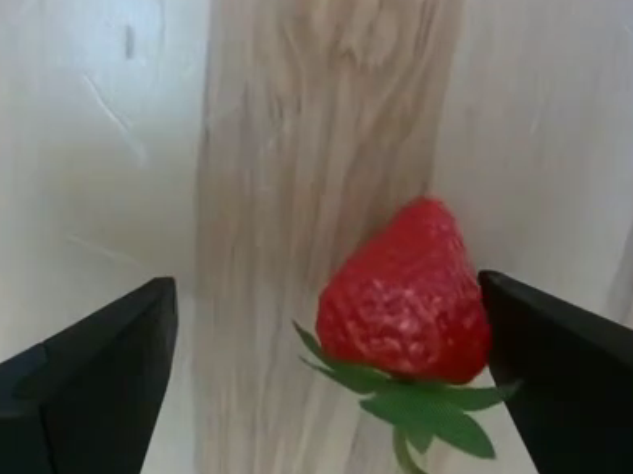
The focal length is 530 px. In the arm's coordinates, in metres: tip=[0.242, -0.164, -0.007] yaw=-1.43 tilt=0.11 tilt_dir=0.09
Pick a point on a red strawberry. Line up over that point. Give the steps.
Red strawberry: pixel (402, 299)
Where the gripper would land: (323, 298)
Offset right in the image ≈ 0.011 m
Offset up in the image ≈ 0.008 m
Image right, in the arm's axes = (cos(yaw), sin(yaw)) = (cos(-1.43), sin(-1.43)) = (0.140, -0.990)
Image up, in the arm's axes = (-sin(yaw), cos(yaw)) = (0.990, 0.140)
Move = offset right · image right + offset up · image up = 0.011 · (0.140, -0.990) + 0.008 · (0.990, 0.140) = (0.009, -0.010) m
Target = tip + move = (0.242, -0.164) + (0.009, -0.010) = (0.251, -0.174) m
Length of the move = √(0.009² + (-0.010)²) = 0.013 m
Lined up already (within 0.02 m)? 0.013 < 0.02, so yes
